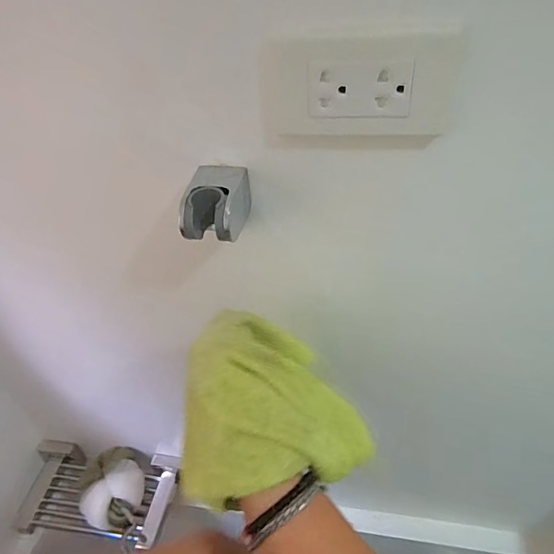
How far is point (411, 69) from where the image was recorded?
0.290 metres

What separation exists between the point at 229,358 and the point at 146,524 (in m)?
0.540

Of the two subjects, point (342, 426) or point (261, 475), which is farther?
point (342, 426)

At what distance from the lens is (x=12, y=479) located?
2.274ft

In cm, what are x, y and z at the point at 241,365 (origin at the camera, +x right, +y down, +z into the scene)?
(-2.4, 6.0, 30.4)

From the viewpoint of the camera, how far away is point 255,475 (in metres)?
0.280

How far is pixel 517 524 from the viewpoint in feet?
2.415

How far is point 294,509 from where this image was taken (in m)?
0.280

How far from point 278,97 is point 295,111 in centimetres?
1.5

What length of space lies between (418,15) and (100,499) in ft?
2.402

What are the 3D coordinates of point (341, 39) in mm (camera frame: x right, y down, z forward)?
(41, -151, 284)

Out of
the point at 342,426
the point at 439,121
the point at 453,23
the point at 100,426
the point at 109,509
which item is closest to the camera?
the point at 453,23

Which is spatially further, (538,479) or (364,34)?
(538,479)

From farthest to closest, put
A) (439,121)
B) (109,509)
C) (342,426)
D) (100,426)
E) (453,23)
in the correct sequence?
1. (100,426)
2. (109,509)
3. (342,426)
4. (439,121)
5. (453,23)

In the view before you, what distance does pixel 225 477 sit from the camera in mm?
280

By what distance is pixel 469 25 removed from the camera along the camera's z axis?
27.2 centimetres

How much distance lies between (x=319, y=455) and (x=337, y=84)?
26.0 centimetres

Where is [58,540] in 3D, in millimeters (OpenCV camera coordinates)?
(-368, 446, 767)

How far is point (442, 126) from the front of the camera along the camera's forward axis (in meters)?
0.314

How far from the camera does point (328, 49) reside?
0.947 ft

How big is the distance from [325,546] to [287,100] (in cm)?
29.8

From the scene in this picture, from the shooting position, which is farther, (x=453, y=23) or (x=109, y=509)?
(x=109, y=509)

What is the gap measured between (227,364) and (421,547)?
679 millimetres
